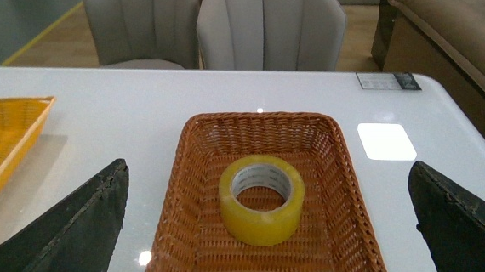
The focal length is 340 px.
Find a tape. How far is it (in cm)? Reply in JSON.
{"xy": [256, 228], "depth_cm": 40.4}
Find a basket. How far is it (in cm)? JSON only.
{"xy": [332, 255], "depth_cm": 41.8}
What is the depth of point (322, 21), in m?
1.032
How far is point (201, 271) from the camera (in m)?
0.401
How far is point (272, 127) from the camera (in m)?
0.557
